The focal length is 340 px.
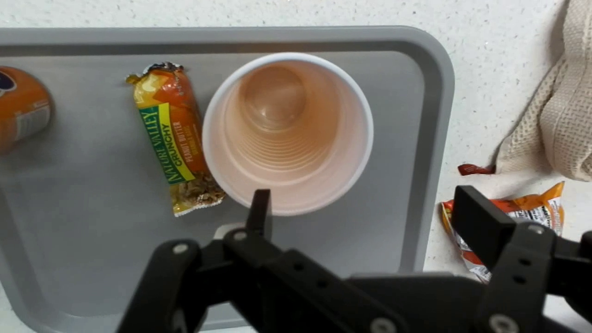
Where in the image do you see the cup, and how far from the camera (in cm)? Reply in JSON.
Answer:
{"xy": [286, 143], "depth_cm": 28.0}

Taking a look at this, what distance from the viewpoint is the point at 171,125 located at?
0.259 meters

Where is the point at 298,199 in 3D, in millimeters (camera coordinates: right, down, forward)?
(0, 21, 219)

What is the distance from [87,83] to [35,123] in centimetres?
4.7

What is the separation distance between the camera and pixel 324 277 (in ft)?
0.290

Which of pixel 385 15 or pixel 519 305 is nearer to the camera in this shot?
pixel 519 305

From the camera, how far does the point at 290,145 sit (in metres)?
0.274

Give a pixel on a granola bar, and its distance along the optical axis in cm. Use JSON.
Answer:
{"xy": [169, 133], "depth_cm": 26.1}

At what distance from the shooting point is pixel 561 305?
1.438ft

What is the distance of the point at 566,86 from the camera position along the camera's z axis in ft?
0.977

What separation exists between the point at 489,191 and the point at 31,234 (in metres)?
0.448

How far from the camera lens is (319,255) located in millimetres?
360

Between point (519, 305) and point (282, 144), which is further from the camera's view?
point (282, 144)

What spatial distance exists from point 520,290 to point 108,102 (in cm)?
29.7

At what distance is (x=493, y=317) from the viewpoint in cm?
7.2

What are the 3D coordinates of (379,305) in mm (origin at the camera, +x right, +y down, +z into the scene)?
(18, 31, 76)

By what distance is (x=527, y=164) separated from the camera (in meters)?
0.345

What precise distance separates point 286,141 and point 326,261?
153 millimetres

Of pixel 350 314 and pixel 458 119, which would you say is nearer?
pixel 350 314

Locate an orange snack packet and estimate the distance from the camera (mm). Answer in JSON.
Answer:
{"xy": [539, 210], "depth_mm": 326}
